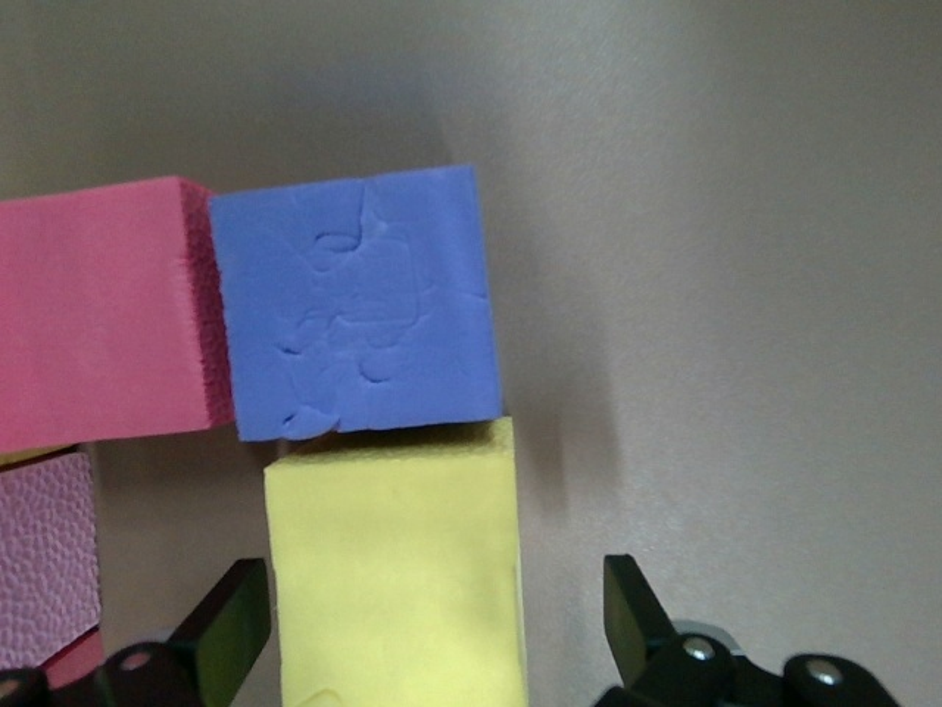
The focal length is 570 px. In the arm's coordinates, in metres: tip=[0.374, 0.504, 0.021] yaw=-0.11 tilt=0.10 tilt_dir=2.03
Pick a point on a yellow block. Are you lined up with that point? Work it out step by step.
Yellow block: at (398, 569)
Spot straight below the gripper: (436, 563)
Error right in the picture ≈ -0.006 m
Error up in the picture ≈ 0.010 m
Picture right, in the arm's axes = (cos(yaw), sin(yaw)) = (cos(-0.11), sin(-0.11)) = (0.994, -0.110)
Picture up, in the arm's axes = (-sin(yaw), cos(yaw)) = (0.110, 0.994)
Move = error right × picture right + error up × picture up = -0.006 × (0.994, -0.110) + 0.010 × (0.110, 0.994) = (-0.005, 0.011) m
New position = tip + move = (0.374, 0.504) + (-0.005, 0.011) = (0.369, 0.515) m
Length of the move = √((-0.005)² + 0.011²) = 0.012 m
Lined up (within 0.02 m)? 0.012 < 0.02, so yes
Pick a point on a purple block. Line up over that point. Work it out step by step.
Purple block: at (355, 302)
Spot straight below the gripper: (436, 563)
Error right in the picture ≈ -0.015 m
Error up in the picture ≈ 0.073 m
Picture right, in the arm's axes = (cos(yaw), sin(yaw)) = (cos(-0.11), sin(-0.11)) = (0.994, -0.110)
Picture up, in the arm's axes = (-sin(yaw), cos(yaw)) = (0.110, 0.994)
Move = error right × picture right + error up × picture up = -0.015 × (0.994, -0.110) + 0.073 × (0.110, 0.994) = (-0.007, 0.074) m
New position = tip + move = (0.374, 0.504) + (-0.007, 0.074) = (0.367, 0.578) m
Length of the move = √((-0.007)² + 0.074²) = 0.074 m
Lined up to begin with (within 0.02 m)? 0.074 ≥ 0.02, so no
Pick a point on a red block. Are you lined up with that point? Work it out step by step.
Red block: at (97, 333)
Spot straight below the gripper: (436, 563)
Error right in the picture ≈ -0.078 m
Error up in the picture ≈ 0.067 m
Picture right, in the arm's axes = (cos(yaw), sin(yaw)) = (cos(-0.11), sin(-0.11)) = (0.994, -0.110)
Picture up, in the arm's axes = (-sin(yaw), cos(yaw)) = (0.110, 0.994)
Move = error right × picture right + error up × picture up = -0.078 × (0.994, -0.110) + 0.067 × (0.110, 0.994) = (-0.070, 0.075) m
New position = tip + move = (0.374, 0.504) + (-0.070, 0.075) = (0.304, 0.579) m
Length of the move = √((-0.070)² + 0.075²) = 0.103 m
Lined up (within 0.02 m)? 0.103 ≥ 0.02, so no
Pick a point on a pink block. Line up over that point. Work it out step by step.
Pink block: at (44, 560)
Spot straight below the gripper: (436, 563)
Error right in the picture ≈ -0.124 m
Error up in the picture ≈ -0.004 m
Picture right, in the arm's axes = (cos(yaw), sin(yaw)) = (cos(-0.11), sin(-0.11)) = (0.994, -0.110)
Picture up, in the arm's axes = (-sin(yaw), cos(yaw)) = (0.110, 0.994)
Move = error right × picture right + error up × picture up = -0.124 × (0.994, -0.110) + (-0.004) × (0.110, 0.994) = (-0.124, 0.010) m
New position = tip + move = (0.374, 0.504) + (-0.124, 0.010) = (0.250, 0.514) m
Length of the move = √((-0.124)² + 0.010²) = 0.124 m
Lined up to begin with (within 0.02 m)? 0.124 ≥ 0.02, so no
